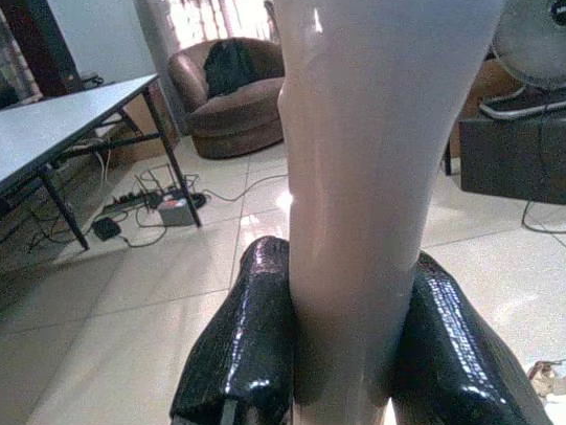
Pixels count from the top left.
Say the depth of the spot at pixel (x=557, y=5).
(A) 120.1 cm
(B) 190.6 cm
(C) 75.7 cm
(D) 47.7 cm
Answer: A
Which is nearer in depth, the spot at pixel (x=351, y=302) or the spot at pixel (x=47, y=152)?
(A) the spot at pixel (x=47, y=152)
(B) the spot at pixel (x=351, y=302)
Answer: B
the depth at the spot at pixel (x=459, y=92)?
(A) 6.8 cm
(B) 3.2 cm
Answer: A
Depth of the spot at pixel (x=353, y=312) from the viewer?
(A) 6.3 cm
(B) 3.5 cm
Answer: A
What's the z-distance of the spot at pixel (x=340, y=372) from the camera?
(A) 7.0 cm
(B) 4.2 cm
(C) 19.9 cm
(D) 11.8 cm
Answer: A
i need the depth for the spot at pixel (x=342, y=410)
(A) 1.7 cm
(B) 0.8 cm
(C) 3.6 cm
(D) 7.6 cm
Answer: D
